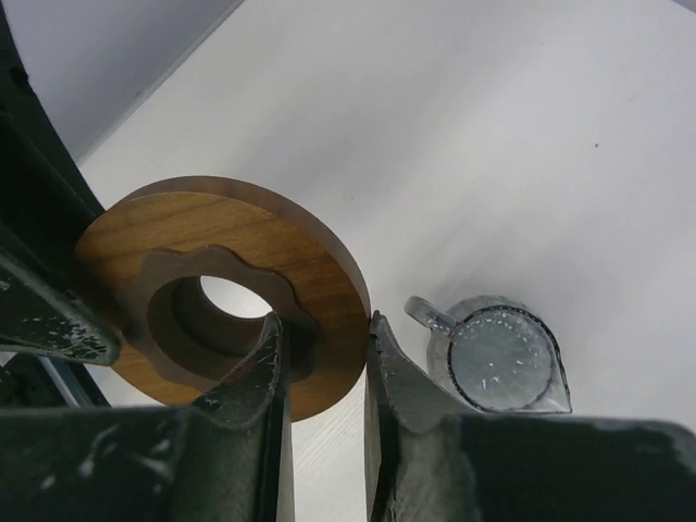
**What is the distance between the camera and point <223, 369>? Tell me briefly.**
Close to 6.0 inches.

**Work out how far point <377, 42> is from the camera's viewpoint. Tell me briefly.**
18.6 inches from the camera.

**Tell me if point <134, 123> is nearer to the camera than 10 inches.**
no

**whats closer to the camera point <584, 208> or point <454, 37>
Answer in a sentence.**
Point <584, 208> is closest.

